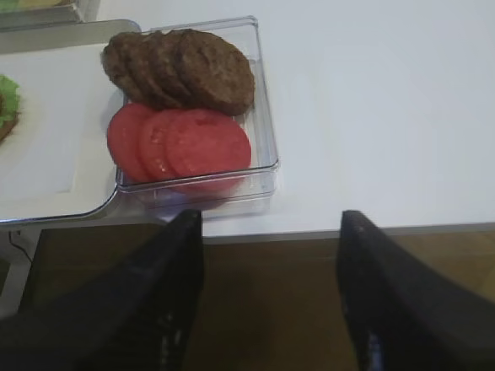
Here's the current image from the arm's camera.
Prompt: Approach-axis distance from fingertips to the round red slice at column 126, row 122, please.
Response: about 230mm

Prompt: Approach-axis distance from fingertips to the ruffled green lettuce at column 8, row 86, please.
Response: about 328mm

Prompt: left or right of the jaws: the ruffled green lettuce at column 8, row 86
Response: left

Prompt: Sideways move to line up with the round red slice at column 126, row 122, please.
Response: 120mm to the left

